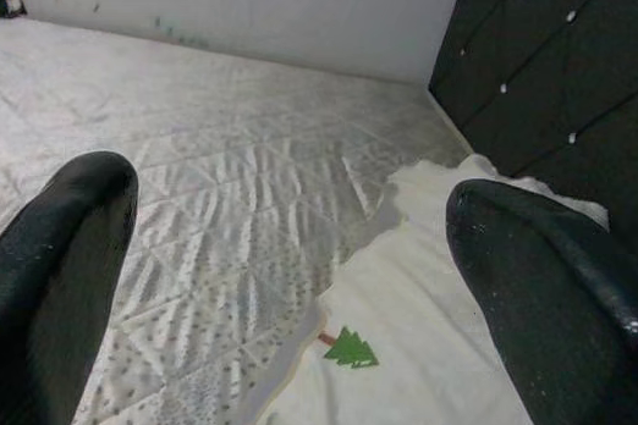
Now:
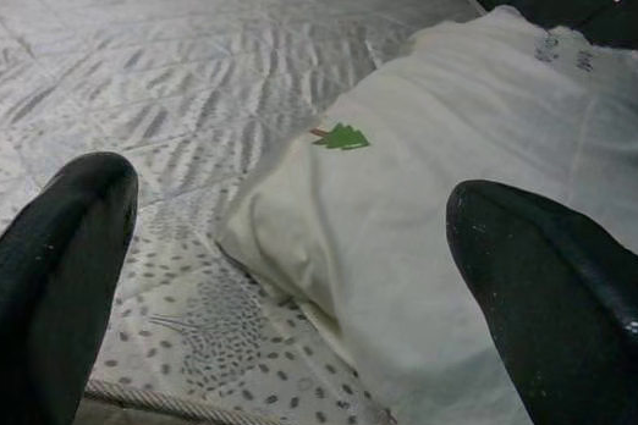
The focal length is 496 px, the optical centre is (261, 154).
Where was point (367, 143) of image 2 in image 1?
[376, 361]
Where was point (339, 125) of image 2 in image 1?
[345, 329]
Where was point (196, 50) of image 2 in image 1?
[183, 179]
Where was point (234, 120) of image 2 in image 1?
[227, 272]
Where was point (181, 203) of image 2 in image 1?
[186, 388]
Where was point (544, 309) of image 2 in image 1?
on the gripper
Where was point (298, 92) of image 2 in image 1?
[286, 231]
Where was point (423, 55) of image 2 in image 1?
[414, 233]
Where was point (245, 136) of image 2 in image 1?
[240, 294]
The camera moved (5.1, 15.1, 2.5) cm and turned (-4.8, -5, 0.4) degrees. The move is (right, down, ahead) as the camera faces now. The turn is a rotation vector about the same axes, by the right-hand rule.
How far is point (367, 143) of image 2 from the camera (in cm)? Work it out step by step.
In image 1: (376, 361)
Lens distortion: small
Corrected for the turn = (376, 361) rotated by (4.8, 5, -0.4) degrees = (420, 317)
Parallax in y = 317 - 143 = 174 px
Pixels from centre = 317 - 154 = 163 px
Depth = (focal length * move down - pixels from centre * move ahead) / parallax = (496 * 15.1 - 163 * 2.5) / 174 = (7489.6 - 407.5) / 174 = 7082.1 / 174 = 40.7 cm
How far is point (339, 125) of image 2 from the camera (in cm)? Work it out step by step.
In image 1: (345, 329)
Lens distortion: small
Corrected for the turn = (345, 329) rotated by (4.8, 5, -0.4) degrees = (389, 286)
Parallax in y = 286 - 125 = 161 px
Pixels from centre = 286 - 154 = 132 px
Depth = (focal length * move down - pixels from centre * move ahead) / parallax = (496 * 15.1 - 132 * 2.5) / 161 = (7489.6 - 330) / 161 = 7159.6 / 161 = 44.5 cm
